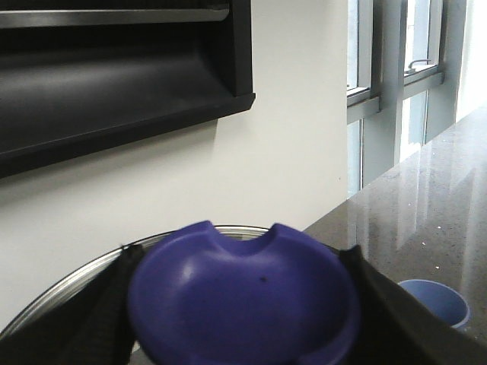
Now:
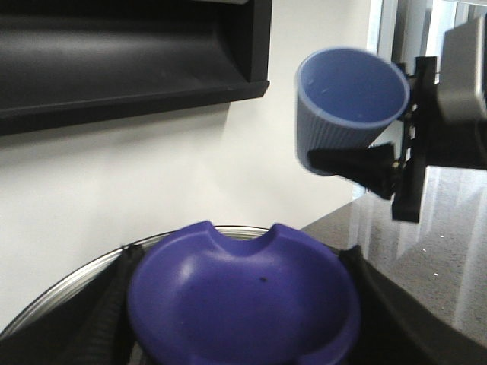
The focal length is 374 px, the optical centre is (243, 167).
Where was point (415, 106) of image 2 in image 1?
moved
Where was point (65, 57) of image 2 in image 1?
[46, 93]
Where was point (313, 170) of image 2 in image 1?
moved
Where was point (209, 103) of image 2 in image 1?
[197, 121]
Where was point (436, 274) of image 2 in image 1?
[437, 267]
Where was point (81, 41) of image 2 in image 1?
[62, 74]
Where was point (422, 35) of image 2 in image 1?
[401, 25]
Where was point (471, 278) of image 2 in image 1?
[472, 268]
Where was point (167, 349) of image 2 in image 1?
on the gripper
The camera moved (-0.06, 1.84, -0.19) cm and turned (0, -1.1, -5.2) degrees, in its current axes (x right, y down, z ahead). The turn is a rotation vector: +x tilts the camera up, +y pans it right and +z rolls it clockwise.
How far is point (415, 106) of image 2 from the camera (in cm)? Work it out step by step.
Same point in image 1: it moved, so can't triangulate
Estimated depth: about 31.6 cm
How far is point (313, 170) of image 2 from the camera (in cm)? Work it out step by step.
Same point in image 1: it moved, so can't triangulate
Estimated depth: about 33.9 cm
